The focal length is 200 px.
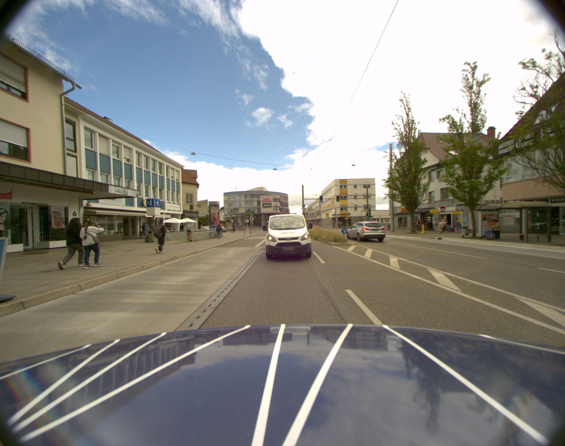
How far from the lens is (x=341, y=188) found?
216 feet

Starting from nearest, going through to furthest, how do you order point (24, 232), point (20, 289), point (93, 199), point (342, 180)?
point (20, 289) < point (24, 232) < point (93, 199) < point (342, 180)

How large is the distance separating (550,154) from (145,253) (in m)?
23.5

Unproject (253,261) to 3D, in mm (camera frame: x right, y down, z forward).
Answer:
(-1393, 1650, 9082)

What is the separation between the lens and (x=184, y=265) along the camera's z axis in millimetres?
8098

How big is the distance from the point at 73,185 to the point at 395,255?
1596cm

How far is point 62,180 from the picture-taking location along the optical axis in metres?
9.35

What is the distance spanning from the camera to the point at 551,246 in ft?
37.8

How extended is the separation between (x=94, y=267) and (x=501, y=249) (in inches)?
760

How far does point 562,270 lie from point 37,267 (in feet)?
57.6

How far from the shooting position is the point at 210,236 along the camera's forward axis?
20734mm

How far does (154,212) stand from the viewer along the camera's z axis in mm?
17009

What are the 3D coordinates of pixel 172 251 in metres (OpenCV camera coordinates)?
(-6.45, 1.51, 11.53)

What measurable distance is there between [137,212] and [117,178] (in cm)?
390

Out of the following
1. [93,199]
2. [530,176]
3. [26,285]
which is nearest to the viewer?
[26,285]

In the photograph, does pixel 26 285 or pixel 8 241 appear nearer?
pixel 26 285

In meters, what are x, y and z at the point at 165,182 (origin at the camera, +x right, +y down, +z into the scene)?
(-14.81, -5.37, 24.91)

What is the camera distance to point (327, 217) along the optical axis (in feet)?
244

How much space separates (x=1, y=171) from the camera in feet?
24.2

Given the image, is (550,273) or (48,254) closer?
(550,273)

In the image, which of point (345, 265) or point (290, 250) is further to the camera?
point (290, 250)

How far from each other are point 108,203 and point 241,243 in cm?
1197

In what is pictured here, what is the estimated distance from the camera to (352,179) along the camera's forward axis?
60529mm
